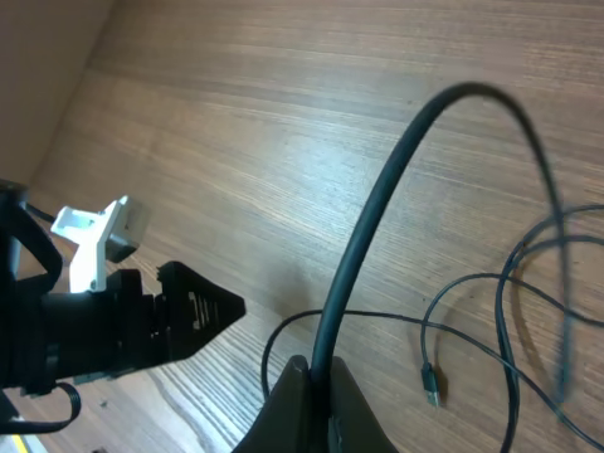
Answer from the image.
[request] Is the spot at pixel (x=120, y=108) at less than 200 cm from the camera? True or false?
[reply] true
[request] the depth at the table at pixel (x=234, y=150), in centimeters?
[reply] 50.6 cm
[request] From this vantage point, how far off is the spot at pixel (x=141, y=344), in centimeters?
[reply] 26.3 cm
